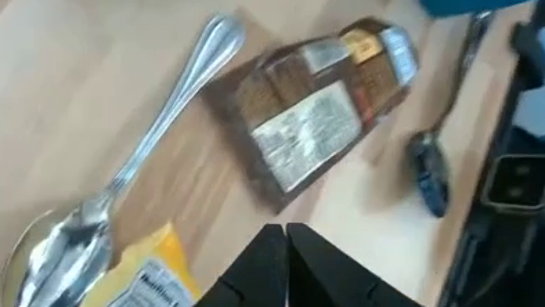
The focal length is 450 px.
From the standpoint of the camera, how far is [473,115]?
1.176 ft

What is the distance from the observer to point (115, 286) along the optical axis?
173 mm

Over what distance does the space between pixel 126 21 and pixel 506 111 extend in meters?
0.32

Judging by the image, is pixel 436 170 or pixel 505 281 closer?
pixel 436 170

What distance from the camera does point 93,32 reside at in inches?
8.08

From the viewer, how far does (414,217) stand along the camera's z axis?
31.5 cm

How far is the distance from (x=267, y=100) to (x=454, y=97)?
166 millimetres

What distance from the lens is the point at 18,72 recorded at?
18.7 centimetres

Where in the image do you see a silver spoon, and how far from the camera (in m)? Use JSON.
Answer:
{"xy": [82, 246], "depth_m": 0.179}

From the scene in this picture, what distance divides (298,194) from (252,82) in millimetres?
69

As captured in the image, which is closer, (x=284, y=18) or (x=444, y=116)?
(x=284, y=18)

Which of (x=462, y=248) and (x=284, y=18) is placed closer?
(x=284, y=18)

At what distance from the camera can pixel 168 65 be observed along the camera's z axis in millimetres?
224

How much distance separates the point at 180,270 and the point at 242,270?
0.12 meters

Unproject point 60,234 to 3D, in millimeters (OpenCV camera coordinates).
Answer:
(-86, 33, 176)

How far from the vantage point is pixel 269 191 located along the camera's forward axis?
0.25m

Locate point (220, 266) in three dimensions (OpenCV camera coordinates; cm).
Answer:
(-2.8, 5.9, 23.3)

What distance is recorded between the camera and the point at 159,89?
221 millimetres
